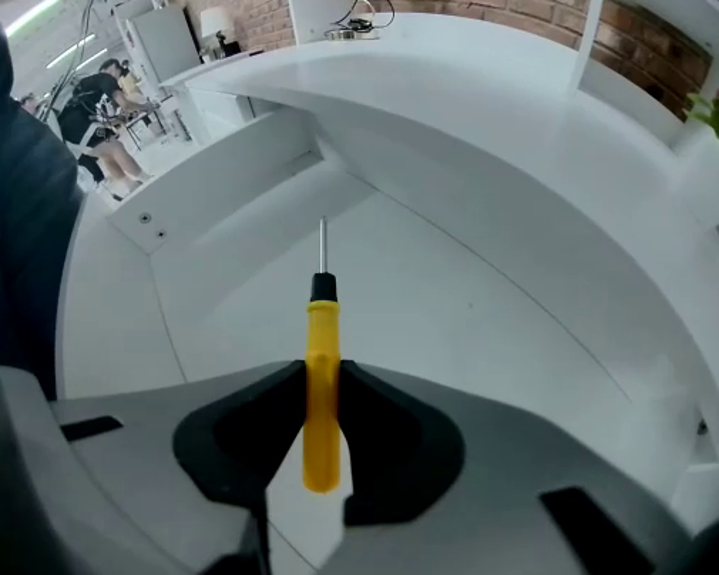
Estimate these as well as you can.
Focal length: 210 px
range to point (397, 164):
24.2 centimetres
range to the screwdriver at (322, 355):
10.3 centimetres
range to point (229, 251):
25.5 centimetres
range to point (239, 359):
19.2 centimetres
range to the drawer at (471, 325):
19.9 centimetres
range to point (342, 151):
29.4 centimetres
